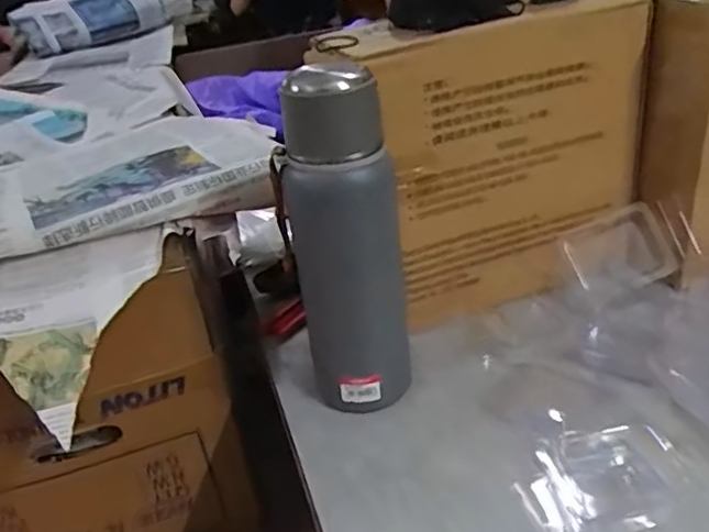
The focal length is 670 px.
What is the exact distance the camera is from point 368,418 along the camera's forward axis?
546mm

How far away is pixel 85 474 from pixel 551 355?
19.08 inches

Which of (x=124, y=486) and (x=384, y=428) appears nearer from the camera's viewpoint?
(x=384, y=428)

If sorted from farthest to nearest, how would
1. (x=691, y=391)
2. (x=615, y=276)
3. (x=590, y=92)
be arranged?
(x=615, y=276) > (x=590, y=92) > (x=691, y=391)

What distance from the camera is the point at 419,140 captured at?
55.7 cm

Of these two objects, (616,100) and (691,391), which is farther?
(616,100)

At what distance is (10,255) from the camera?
1.756ft

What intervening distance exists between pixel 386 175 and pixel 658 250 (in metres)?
0.329

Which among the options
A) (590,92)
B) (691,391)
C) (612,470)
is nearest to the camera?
(612,470)

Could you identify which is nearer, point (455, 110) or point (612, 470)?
point (612, 470)

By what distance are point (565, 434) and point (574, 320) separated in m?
0.149

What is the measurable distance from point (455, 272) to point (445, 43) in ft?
0.702

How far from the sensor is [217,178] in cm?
58.1

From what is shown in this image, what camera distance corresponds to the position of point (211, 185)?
1.890 ft

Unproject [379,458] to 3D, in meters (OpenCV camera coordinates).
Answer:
(0.019, 0.147, 0.507)

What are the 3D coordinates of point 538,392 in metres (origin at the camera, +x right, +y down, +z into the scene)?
(0.154, 0.106, 0.558)

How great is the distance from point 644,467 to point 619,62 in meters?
0.344

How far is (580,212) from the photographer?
657 mm

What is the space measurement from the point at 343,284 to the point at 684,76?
35.3 centimetres

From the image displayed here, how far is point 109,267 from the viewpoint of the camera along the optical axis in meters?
0.538

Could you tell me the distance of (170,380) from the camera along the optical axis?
66.1cm

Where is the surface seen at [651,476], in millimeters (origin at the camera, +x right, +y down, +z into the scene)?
(213, 151, 477)

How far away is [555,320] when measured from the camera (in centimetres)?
63.6
